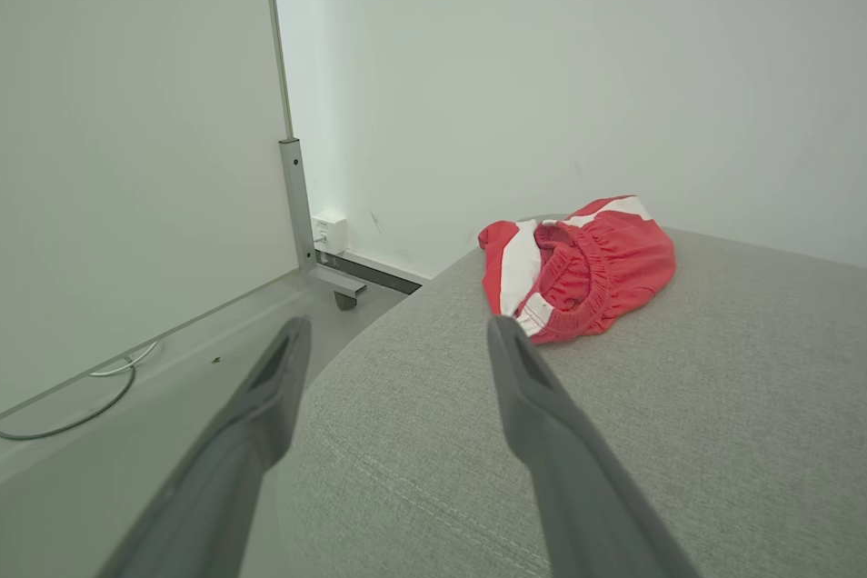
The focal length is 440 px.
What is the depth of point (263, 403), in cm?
7.9
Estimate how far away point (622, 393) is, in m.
0.290
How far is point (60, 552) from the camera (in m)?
0.550
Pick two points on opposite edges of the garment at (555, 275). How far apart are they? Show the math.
Real size ≈ 18.5 cm
Opposite edges: (485, 291), (673, 250)
Size in pixels = sqrt((673 - 485)^2 + (291 - 250)^2) = 192 px
